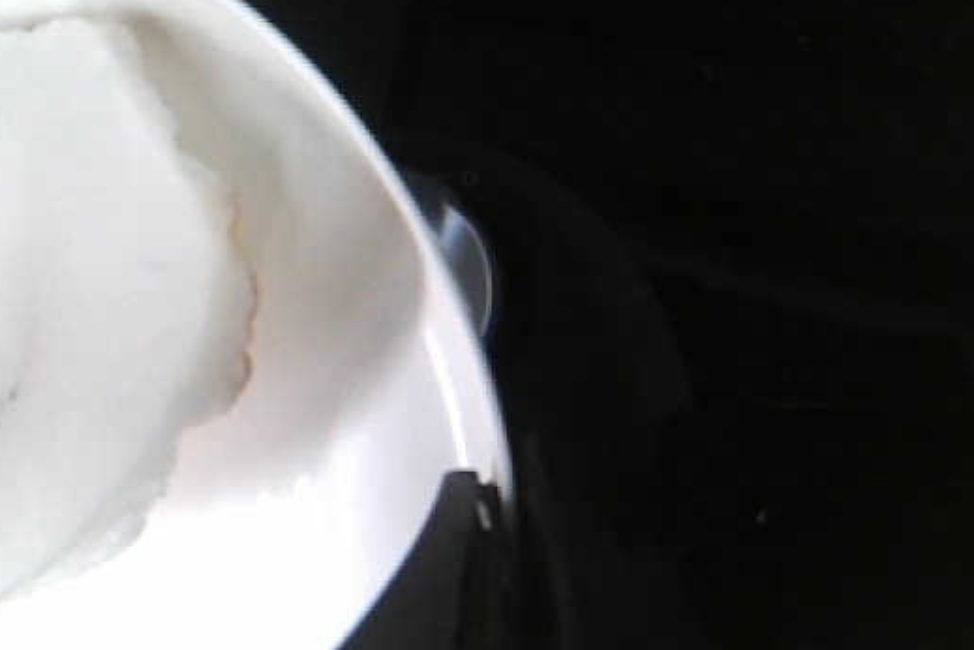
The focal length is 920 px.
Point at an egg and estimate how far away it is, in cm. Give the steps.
Pixel: (77, 288)
Endpoints: (76, 19), (76, 572)
Span in pixels = 572 - 19 = 553 px
Physical span ≈ 7.7 cm
Depth = focal length × physical span / span in pixels = 920 × 7.7 / 553 = 12.8 cm
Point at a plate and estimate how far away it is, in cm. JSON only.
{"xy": [299, 502], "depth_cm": 12.9}
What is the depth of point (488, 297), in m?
0.161
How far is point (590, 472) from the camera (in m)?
0.167
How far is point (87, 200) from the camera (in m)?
0.128
